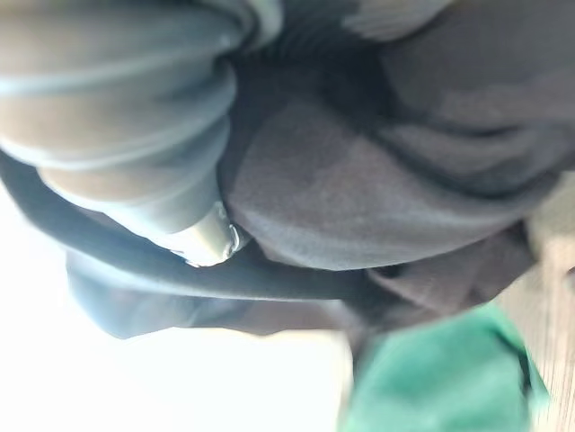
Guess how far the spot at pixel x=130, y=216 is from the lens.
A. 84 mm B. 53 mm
A.

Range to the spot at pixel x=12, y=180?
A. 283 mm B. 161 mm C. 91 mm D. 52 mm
C.

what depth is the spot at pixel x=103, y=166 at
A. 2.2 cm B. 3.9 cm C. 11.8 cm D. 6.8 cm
D.

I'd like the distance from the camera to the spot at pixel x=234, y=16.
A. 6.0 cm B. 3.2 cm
A.

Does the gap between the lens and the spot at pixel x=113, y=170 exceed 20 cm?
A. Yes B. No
B.

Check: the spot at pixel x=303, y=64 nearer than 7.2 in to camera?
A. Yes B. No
A.

